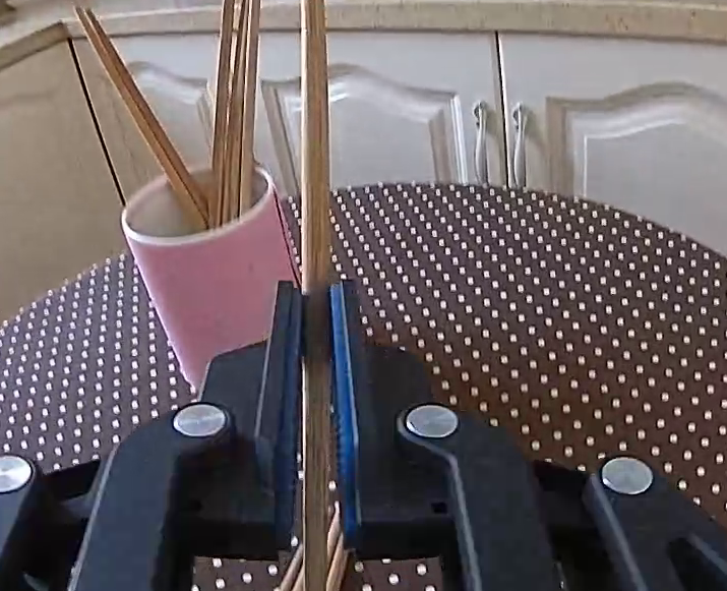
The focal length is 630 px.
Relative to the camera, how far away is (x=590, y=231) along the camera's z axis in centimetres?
41.1

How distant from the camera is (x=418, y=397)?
0.306ft

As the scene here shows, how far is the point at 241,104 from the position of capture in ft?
1.05

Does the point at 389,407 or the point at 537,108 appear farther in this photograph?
the point at 537,108

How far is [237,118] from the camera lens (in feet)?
1.05

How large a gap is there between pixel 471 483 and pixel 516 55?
24.87 inches

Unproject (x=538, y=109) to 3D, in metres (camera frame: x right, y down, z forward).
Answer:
(0.196, -0.198, 0.653)

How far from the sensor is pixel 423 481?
0.08 meters

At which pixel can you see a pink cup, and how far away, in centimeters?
(210, 274), 28.9 centimeters

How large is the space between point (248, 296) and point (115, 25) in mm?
819

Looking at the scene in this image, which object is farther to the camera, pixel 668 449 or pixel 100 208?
pixel 100 208

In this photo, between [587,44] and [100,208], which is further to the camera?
[100,208]

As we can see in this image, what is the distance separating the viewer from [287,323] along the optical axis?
10.9cm

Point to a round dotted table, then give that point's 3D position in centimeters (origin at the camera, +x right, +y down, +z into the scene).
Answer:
[597,330], at (13.2, 2.4, 34.1)

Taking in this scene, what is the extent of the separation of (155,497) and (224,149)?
278 millimetres

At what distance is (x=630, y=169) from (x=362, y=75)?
346 millimetres

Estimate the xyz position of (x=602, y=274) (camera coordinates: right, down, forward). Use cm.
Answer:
(14.9, -0.8, 37.6)

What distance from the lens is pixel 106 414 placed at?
0.34 metres

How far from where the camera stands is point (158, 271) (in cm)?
29.1
